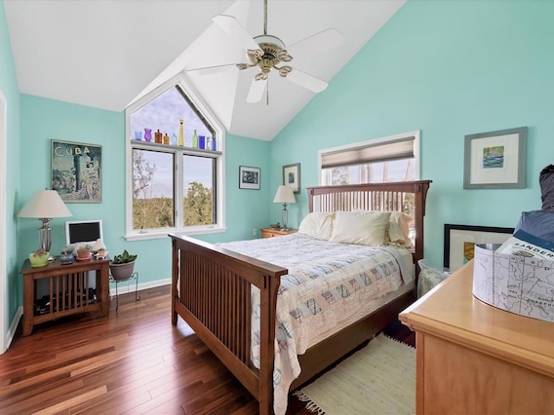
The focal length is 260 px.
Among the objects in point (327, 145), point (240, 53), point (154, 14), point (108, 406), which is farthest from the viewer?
point (327, 145)

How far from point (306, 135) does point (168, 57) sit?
2256mm

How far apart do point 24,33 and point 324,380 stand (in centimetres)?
386

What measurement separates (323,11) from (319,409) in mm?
3723

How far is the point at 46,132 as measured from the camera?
295cm

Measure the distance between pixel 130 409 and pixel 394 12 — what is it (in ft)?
15.0

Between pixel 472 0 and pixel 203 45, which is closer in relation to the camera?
pixel 472 0

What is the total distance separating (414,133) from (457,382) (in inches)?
118

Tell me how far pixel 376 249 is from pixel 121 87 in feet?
11.2

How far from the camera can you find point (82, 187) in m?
3.15

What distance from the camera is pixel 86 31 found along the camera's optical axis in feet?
8.25

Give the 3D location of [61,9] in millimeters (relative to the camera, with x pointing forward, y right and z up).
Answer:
(2297, -1895, 1746)

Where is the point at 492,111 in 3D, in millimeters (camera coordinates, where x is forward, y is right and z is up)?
(2559, 2048, 917)

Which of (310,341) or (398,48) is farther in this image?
(398,48)

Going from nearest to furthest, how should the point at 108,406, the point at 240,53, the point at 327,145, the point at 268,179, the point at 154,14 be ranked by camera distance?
the point at 108,406
the point at 154,14
the point at 240,53
the point at 327,145
the point at 268,179

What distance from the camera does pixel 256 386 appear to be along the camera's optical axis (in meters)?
1.52

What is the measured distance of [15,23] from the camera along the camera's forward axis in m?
2.29

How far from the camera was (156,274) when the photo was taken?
147 inches

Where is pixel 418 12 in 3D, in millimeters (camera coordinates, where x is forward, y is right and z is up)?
(3046, 1615, 2232)

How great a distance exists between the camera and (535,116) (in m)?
2.34

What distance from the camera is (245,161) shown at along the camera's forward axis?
470cm

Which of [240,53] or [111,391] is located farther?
[240,53]

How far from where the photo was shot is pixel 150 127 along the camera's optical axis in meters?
3.80
